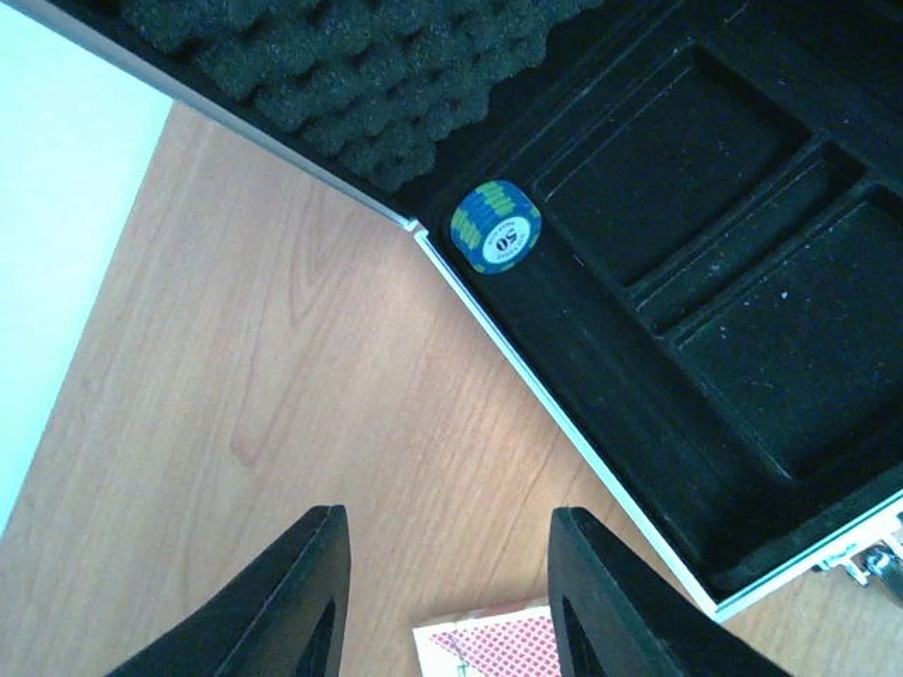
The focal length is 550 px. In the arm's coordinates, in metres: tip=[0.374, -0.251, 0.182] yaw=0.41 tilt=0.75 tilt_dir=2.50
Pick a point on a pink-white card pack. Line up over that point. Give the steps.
Pink-white card pack: pixel (500, 641)
Going straight down, the gripper lands at: (608, 487)
Gap right in the picture ≈ -0.046 m
Gap up in the picture ≈ -0.065 m
Picture right, in the arm's axes = (cos(yaw), sin(yaw)) = (cos(0.41), sin(0.41)) = (0.917, 0.399)
Picture up, in the arm's axes = (-sin(yaw), cos(yaw)) = (-0.399, 0.917)
Move = gap right × picture right + gap up × picture up = -0.046 × (0.917, 0.399) + (-0.065) × (-0.399, 0.917) = (-0.016, -0.078) m
New position = tip + move = (0.374, -0.251) + (-0.016, -0.078) = (0.358, -0.329) m
Distance to move = √((-0.016)² + (-0.078)²) = 0.080 m
Lined up already (within 0.02 m)? 0.080 ≥ 0.02, so no
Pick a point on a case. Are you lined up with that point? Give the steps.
Case: pixel (700, 313)
Going straight down, the gripper lands at: (608, 487)
Gap right in the picture ≈ 0.043 m
Gap up in the picture ≈ 0.070 m
Picture right, in the arm's axes = (cos(yaw), sin(yaw)) = (cos(0.41), sin(0.41)) = (0.917, 0.399)
Picture up, in the arm's axes = (-sin(yaw), cos(yaw)) = (-0.399, 0.917)
Move = gap right × picture right + gap up × picture up = 0.043 × (0.917, 0.399) + 0.070 × (-0.399, 0.917) = (0.012, 0.081) m
New position = tip + move = (0.374, -0.251) + (0.012, 0.081) = (0.386, -0.170) m
Distance to move = √(0.012² + 0.081²) = 0.082 m
Lined up (within 0.02 m)? 0.082 ≥ 0.02, so no
